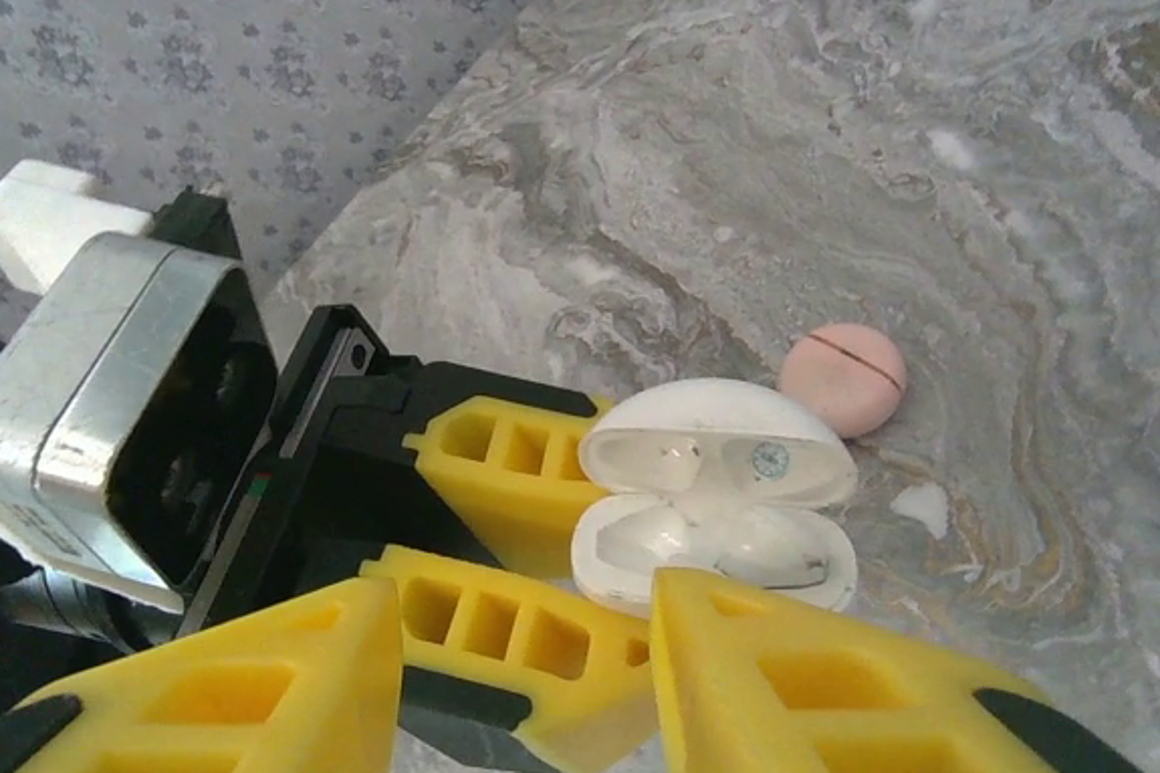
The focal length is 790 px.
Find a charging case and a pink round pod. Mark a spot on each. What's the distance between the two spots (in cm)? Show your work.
Charging case: pixel (719, 471), depth ≈ 13.3 cm
Pink round pod: pixel (844, 370), depth ≈ 31.8 cm
Gap across the image ≈ 9.8 cm
Depth gap = 31.8 - 13.3 = 18.5 cm
Distance = sqrt(gap across the image^2 + depth gap^2) = sqrt(9.8^2 + 18.5^2) = 20.9 cm
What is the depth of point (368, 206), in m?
0.66
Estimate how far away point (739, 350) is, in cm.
37.7
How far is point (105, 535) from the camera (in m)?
0.11
